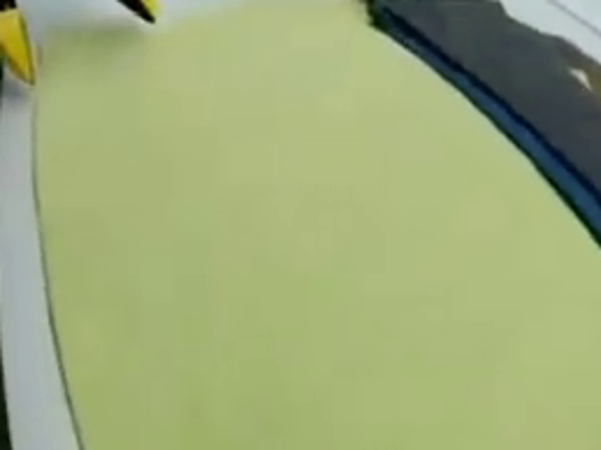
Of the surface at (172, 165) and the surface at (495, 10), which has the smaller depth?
the surface at (172, 165)

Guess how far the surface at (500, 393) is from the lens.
0.157 metres

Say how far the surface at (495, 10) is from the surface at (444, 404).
0.388 metres

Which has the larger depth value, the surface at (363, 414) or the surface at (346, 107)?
the surface at (346, 107)

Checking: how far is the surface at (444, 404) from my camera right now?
0.151 metres

